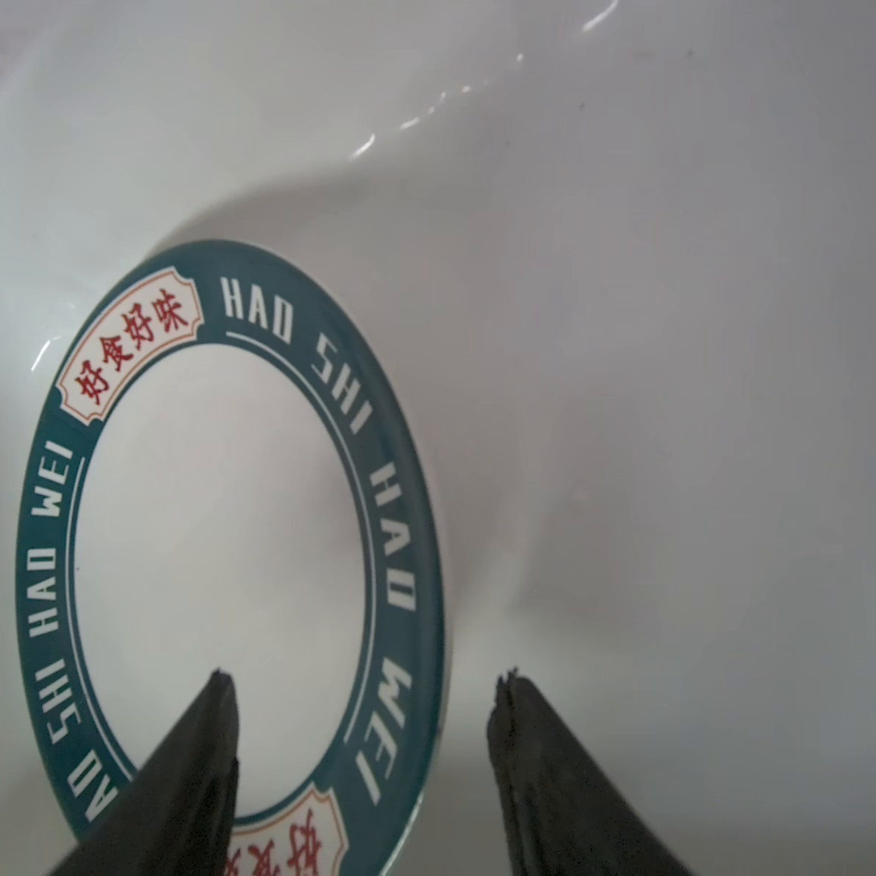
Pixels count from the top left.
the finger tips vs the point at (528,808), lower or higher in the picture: Higher.
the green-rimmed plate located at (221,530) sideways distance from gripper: 4.5 cm left.
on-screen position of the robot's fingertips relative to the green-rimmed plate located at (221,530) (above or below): Below.
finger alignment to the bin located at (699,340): 7.0 cm right, 5.7 cm up.
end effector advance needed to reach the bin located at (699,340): 3.6 cm.
